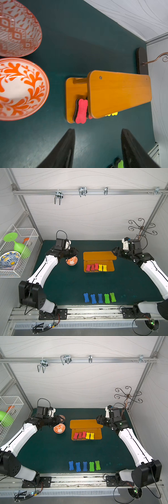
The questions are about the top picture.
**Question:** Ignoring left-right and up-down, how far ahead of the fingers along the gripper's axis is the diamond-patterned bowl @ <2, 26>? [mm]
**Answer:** 180 millimetres

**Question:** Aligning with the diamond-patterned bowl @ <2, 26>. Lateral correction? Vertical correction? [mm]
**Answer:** left by 217 millimetres; up by 96 millimetres

